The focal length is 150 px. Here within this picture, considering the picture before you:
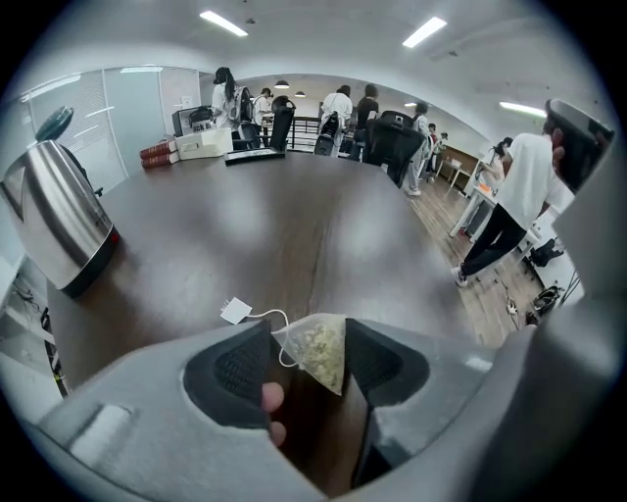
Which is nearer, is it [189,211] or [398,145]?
[189,211]

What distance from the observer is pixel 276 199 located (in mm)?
250

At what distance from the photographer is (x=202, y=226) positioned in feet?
0.61

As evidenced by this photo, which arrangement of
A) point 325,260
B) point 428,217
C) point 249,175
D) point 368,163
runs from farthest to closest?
point 428,217
point 368,163
point 249,175
point 325,260

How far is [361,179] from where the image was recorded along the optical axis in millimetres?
362

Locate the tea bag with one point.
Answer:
(319,348)

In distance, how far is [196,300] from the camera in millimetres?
115

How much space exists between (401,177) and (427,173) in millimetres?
3798

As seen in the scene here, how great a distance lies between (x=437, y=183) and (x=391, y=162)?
14.194 feet

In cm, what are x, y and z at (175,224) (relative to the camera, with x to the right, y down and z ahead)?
(-21.5, -3.9, 18.8)

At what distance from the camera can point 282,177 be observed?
0.32m

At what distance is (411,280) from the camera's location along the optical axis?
14.9 centimetres

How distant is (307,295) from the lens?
13.1 centimetres

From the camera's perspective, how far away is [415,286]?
0.469 ft

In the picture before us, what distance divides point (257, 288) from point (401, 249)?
186 mm

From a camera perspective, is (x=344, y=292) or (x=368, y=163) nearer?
(x=344, y=292)

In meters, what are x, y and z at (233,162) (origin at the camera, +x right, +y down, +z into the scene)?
(-0.244, -0.277, 0.405)

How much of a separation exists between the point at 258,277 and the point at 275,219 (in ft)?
0.33
